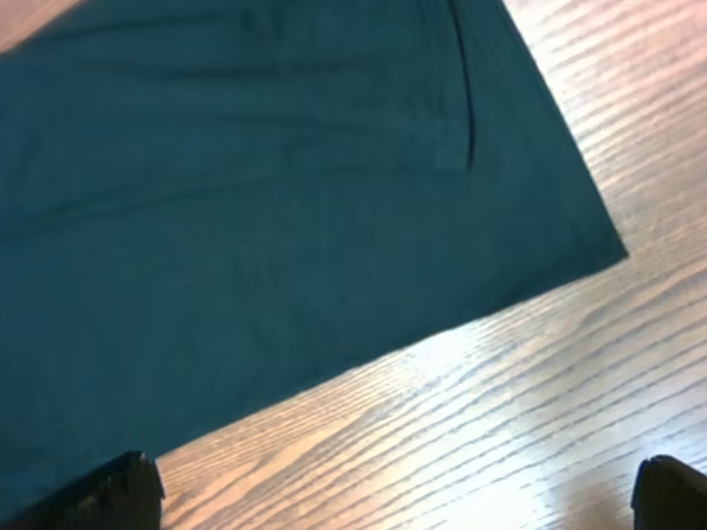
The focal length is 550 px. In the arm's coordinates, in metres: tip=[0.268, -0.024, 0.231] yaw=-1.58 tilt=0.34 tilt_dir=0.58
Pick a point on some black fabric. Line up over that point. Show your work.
Black fabric: at (253, 179)
Where the gripper would land: (476, 286)
Gap right in the image ≈ -0.143 m
Gap up in the image ≈ 0.064 m
Image right, in the arm's axes = (cos(yaw), sin(yaw)) = (cos(-1.58), sin(-1.58)) = (-0.009, -1.000)
Image up, in the arm's axes = (-sin(yaw), cos(yaw)) = (1.000, -0.009)
Move = gap right * image right + gap up * image up = -0.143 * (-0.009, -1.000) + 0.064 * (1.000, -0.009) = (0.065, 0.142) m
Target = tip + move = (0.268, -0.024) + (0.065, 0.142) = (0.333, 0.118) m
Distance to move = sqrt(0.065^2 + 0.142^2) = 0.156 m
Lined up before moving (within 0.02 m)? 0.156 >= 0.02, so no
